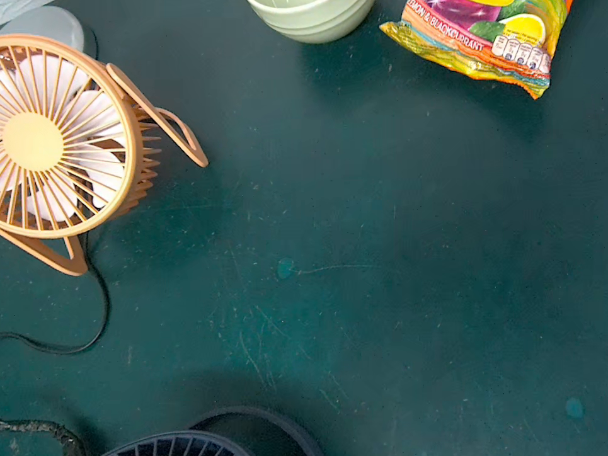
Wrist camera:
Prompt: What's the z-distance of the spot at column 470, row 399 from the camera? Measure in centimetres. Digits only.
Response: 25

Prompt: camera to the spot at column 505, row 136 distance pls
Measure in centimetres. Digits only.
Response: 29

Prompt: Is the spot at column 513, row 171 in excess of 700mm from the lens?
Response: nope

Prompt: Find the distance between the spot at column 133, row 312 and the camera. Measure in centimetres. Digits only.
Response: 38

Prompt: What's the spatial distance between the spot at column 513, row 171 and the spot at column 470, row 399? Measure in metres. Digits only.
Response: 0.15

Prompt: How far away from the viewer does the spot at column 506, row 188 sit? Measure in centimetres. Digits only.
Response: 28

